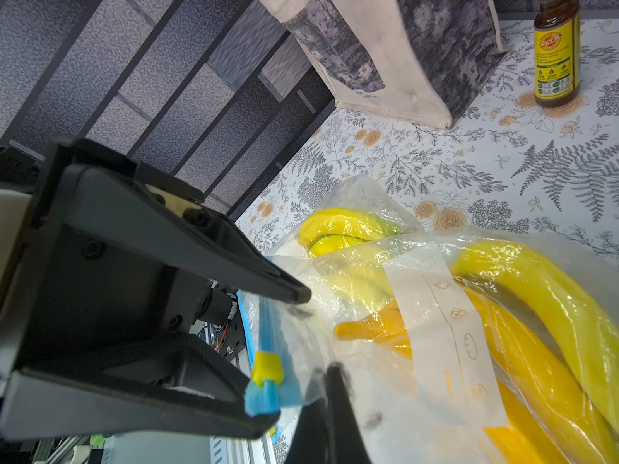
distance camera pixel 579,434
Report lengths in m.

0.148 metres

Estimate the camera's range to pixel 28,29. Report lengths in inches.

19.3 inches

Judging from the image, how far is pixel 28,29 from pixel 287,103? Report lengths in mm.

489 millimetres

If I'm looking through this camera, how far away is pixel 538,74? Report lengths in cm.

30.6 centimetres

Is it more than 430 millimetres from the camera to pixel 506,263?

no

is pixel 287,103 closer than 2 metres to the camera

yes

